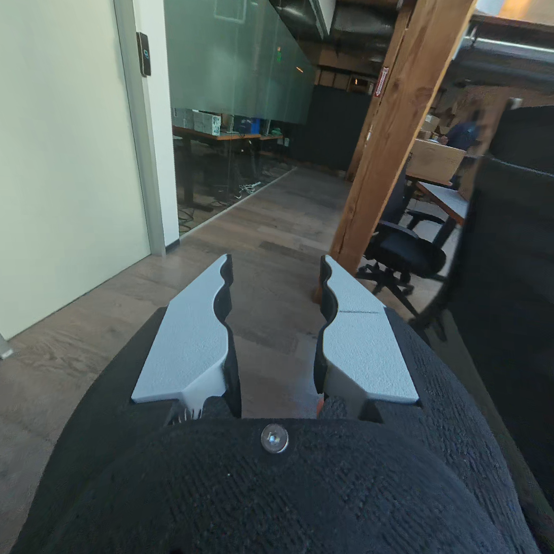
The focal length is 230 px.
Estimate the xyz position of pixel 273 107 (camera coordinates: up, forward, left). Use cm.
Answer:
(227.7, 312.8, 4.9)

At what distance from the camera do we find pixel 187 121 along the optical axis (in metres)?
1.971

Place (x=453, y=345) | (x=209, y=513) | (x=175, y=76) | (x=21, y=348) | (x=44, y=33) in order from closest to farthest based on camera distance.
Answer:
(x=209, y=513), (x=453, y=345), (x=44, y=33), (x=21, y=348), (x=175, y=76)

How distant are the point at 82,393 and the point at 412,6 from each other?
21.767ft

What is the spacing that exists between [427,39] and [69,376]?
190.3cm

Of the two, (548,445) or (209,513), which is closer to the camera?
(209,513)

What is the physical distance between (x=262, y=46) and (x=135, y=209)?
2.204m

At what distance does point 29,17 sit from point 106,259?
985mm

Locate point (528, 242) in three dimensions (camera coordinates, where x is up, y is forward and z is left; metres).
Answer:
(0.043, 0.290, -0.314)

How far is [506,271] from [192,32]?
204.4 cm

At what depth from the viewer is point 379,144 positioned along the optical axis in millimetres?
1060

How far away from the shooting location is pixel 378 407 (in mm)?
60

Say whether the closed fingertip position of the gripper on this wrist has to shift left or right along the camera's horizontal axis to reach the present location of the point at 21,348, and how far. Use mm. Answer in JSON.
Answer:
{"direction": "left", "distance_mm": 1102}

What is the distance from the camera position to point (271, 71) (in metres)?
2.713

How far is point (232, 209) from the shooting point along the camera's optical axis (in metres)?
2.761

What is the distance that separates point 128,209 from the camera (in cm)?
141.3

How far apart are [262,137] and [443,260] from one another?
8.940 feet

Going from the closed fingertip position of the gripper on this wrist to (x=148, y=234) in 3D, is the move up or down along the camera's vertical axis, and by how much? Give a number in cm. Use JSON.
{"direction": "up", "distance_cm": 28.8}

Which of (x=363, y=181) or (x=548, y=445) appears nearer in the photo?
(x=548, y=445)

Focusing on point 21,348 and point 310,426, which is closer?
point 310,426

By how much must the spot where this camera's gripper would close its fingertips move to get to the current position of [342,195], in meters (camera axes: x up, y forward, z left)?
(1.522, 4.209, -1.222)

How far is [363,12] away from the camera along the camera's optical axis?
4342 millimetres

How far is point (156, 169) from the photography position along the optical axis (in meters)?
1.416

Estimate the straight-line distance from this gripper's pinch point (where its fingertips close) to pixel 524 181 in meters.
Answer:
0.342

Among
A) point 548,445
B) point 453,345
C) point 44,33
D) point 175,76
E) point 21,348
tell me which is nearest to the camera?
point 548,445

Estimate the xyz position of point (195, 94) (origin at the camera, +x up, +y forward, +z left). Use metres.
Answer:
(1.281, 1.632, 0.574)

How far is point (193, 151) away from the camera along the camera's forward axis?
6.085 feet
